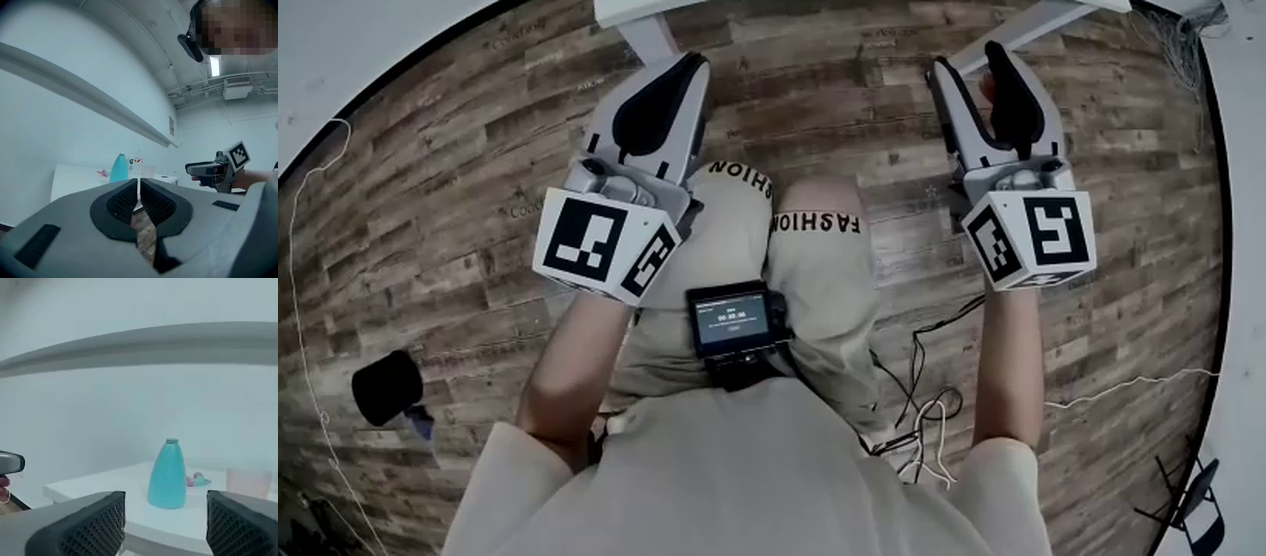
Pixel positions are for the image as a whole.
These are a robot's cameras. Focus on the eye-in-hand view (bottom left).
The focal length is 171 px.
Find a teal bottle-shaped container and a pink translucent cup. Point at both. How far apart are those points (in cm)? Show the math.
Teal bottle-shaped container: at (168, 474), depth ~ 32.9 cm
Pink translucent cup: at (248, 483), depth ~ 25.5 cm
Gap in the image plane ~ 13.0 cm
Depth gap = 32.9 - 25.5 = 7.4 cm
Distance = sqrt(gap in the image plane**2 + depth gap**2) = sqrt(13.0**2 + 7.4**2) = 15.0 cm
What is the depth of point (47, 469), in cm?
118.3
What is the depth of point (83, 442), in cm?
109.3
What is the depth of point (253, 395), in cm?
80.0
